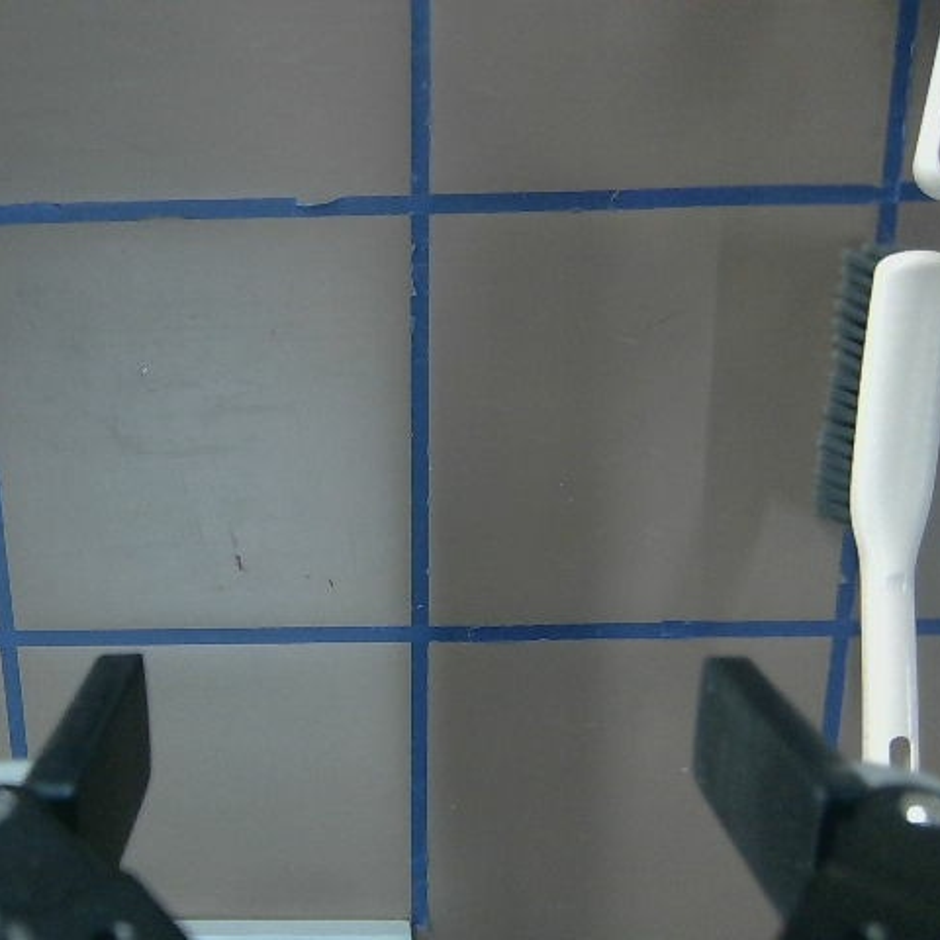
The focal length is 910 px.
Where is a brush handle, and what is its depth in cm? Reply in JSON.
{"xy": [909, 341], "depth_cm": 42.3}
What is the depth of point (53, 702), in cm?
51.4
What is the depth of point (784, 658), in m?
0.501
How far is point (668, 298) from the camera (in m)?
0.475
